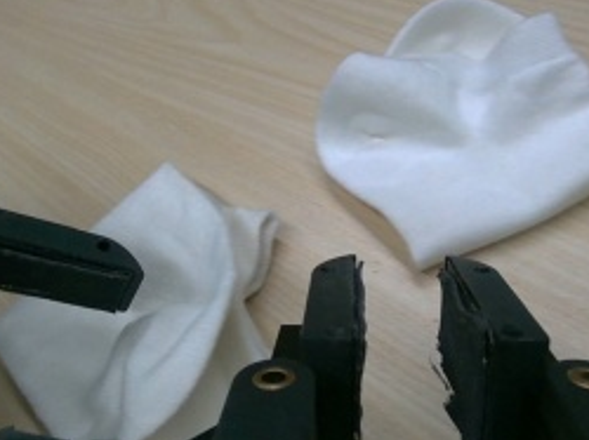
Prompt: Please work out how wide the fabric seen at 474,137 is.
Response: About 0.08 meters

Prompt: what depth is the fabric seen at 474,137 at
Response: About 0.17 meters

